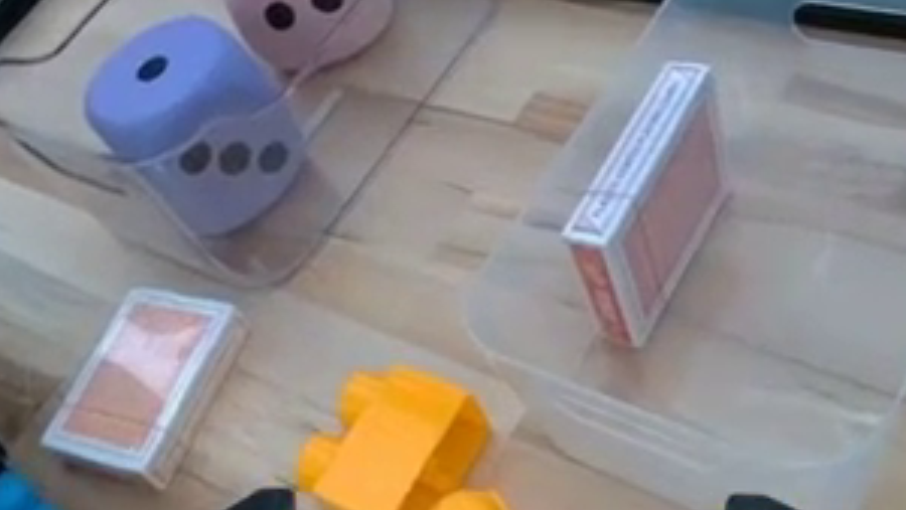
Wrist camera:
If the red-backed card deck at <656, 191> and the purple die at <188, 113> were packed into a tray keeping their left-to-right order from the photo, which end would the red-backed card deck at <656, 191> go in, left or right? right
Which side of the frame should the arm head for if it wants to avoid the red-backed card deck at <656, 191>: right or left? left
Suppose the purple die at <188, 113> gets nudged to the right in the picture; would it end up more centred? yes
If you spun the picture half a turn, which of the red-backed card deck at <656, 191> or the purple die at <188, 113> would sit higher in the frame? the red-backed card deck
